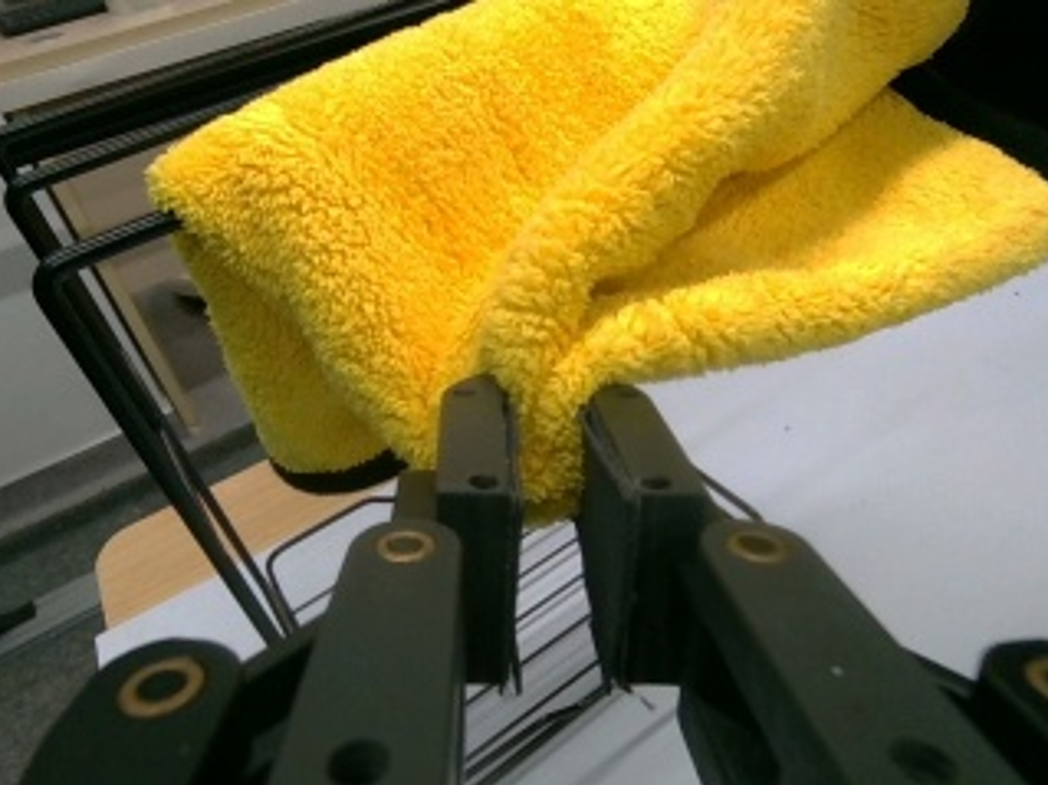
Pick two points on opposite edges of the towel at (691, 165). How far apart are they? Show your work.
Real span: about 14.0 cm
Edges: (245, 389), (947, 38)
Apparent span = sqrt((947 - 245)^2 + (389 - 38)^2) = 785 px
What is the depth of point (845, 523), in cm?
36.4
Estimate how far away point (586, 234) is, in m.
0.099
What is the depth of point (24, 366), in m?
1.245
